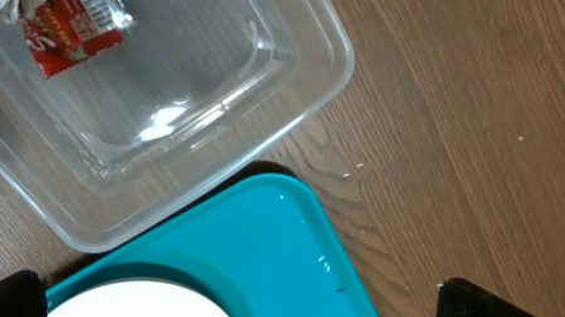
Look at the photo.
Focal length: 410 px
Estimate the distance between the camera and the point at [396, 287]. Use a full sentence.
From where the picture was taken, the point at [396, 287] is about 41 centimeters away.
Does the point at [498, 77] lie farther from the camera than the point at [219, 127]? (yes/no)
Yes.
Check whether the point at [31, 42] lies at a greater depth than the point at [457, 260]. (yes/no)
No.
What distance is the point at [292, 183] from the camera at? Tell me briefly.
The point at [292, 183] is at a depth of 34 centimeters.
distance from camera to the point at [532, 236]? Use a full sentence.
The camera is separated from the point at [532, 236] by 45 centimeters.
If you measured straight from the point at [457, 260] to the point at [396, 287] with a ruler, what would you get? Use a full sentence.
From the point at [457, 260] to the point at [396, 287] it is 7 centimeters.
